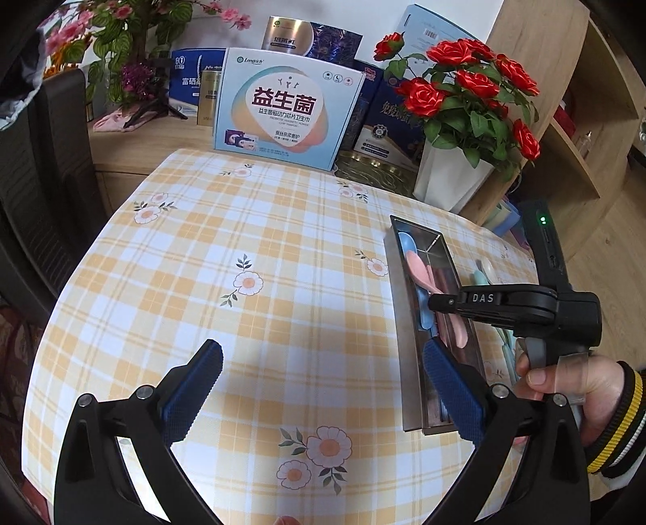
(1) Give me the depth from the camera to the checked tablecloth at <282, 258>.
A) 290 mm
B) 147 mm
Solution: A
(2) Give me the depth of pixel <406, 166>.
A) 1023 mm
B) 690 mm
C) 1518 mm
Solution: B
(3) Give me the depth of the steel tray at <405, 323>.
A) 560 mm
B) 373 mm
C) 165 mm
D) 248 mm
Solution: D
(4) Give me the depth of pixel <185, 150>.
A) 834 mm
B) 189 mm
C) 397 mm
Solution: C
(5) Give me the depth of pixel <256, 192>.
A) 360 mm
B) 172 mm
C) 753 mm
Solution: A
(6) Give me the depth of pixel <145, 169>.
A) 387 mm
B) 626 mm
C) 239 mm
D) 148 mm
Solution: A
